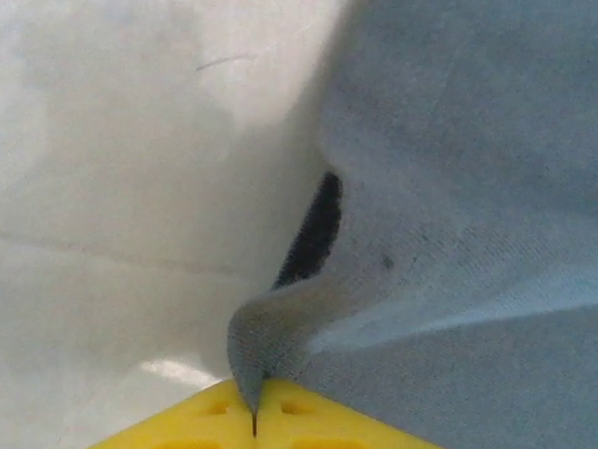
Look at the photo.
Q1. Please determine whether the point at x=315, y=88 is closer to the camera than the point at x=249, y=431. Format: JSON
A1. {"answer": false}

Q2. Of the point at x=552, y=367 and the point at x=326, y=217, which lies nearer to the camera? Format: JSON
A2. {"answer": "point at x=326, y=217"}

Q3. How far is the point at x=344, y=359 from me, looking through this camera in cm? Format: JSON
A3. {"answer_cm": 11.5}

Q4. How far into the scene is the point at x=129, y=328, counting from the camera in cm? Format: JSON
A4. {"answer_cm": 9.8}

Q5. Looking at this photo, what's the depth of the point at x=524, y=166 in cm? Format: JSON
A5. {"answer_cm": 11.8}

